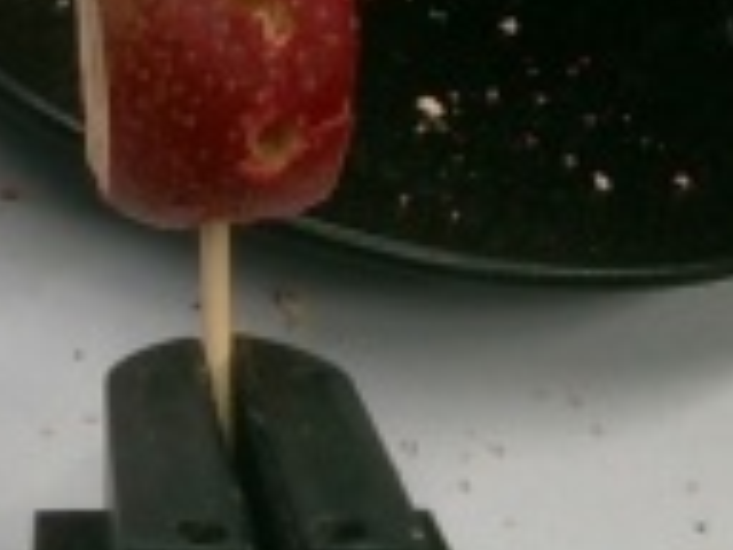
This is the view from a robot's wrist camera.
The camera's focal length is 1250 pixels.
Q1. What depth does the camera see pixel (455,25) at? Answer in cm. Roughly is fine.
A1. 23

Q2. Quick one: depth of the black plate at pixel (655,2)? Answer in cm. Roughly is fine.
A2. 26

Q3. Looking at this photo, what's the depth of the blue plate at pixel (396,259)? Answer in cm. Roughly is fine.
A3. not in frame

